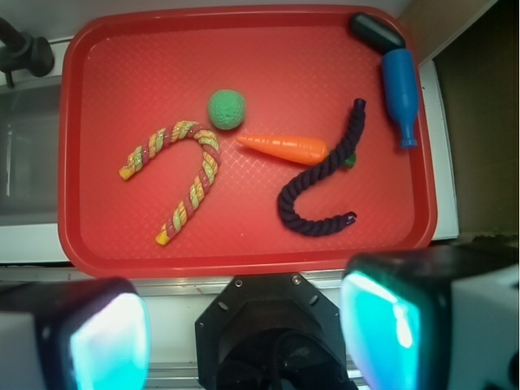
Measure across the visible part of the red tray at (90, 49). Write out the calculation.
Actual span ≈ 39.3 cm
Endpoints: (60, 147), (428, 134)
Span in the image = √((428 - 60)² + (147 - 134)²) = 368 px
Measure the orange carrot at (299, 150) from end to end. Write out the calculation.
Actual span ≈ 8.1 cm
Endpoints: (248, 148), (328, 152)
Span in the image = √((328 - 248)² + (152 - 148)²) = 80 px
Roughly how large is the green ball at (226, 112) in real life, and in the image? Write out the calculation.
Actual span ≈ 4.1 cm
Endpoints: (226, 89), (226, 130)
Span in the image = 130 - 89 = 41 px
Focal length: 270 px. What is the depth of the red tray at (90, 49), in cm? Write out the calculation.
Distance from the camera = focal length × actual span / span in the image = 270 × 39.3 / 368 = 28.8 cm
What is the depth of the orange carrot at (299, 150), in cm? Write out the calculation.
Distance from the camera = focal length × actual span / span in the image = 270 × 8.1 / 80 = 27.3 cm
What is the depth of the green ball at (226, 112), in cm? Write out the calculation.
Distance from the camera = focal length × actual span / span in the image = 270 × 4.1 / 41 = 27.0 cm
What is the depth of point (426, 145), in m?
0.28
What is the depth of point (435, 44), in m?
0.26
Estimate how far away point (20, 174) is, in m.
0.29
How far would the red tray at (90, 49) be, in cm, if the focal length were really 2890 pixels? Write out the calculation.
Distance from the camera = focal length × actual span / span in the image = 2890 × 39.3 / 368 = 308.6 cm
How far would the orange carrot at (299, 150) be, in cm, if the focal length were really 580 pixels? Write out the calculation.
Distance from the camera = focal length × actual span / span in the image = 580 × 8.1 / 80 = 58.7 cm
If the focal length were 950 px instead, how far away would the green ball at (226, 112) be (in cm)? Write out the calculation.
Distance from the camera = focal length × actual span / span in the image = 950 × 4.1 / 41 = 95.0 cm
